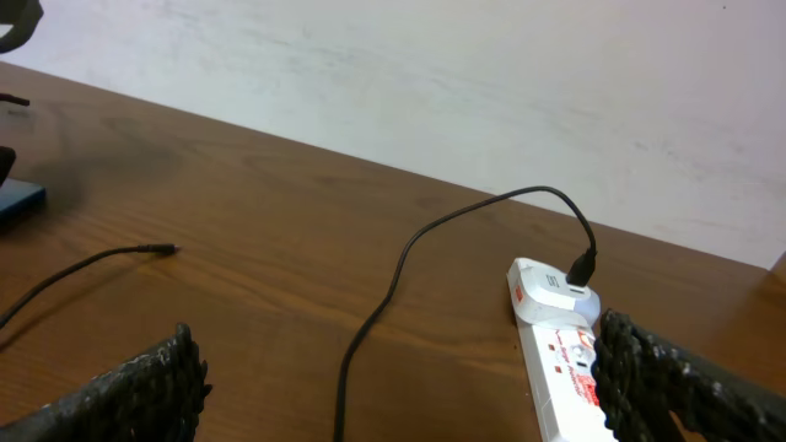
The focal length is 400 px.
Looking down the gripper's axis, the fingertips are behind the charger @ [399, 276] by 26.3 cm.
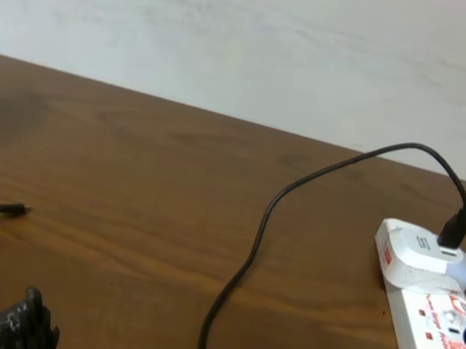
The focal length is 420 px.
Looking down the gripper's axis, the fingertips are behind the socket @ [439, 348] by 14.1 cm.
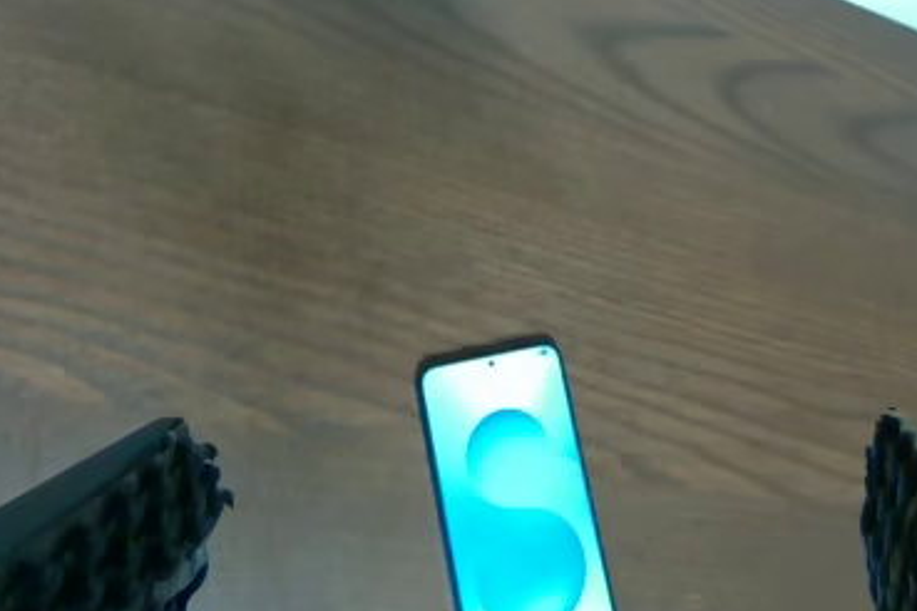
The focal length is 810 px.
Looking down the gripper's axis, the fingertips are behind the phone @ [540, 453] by 22.5 cm.
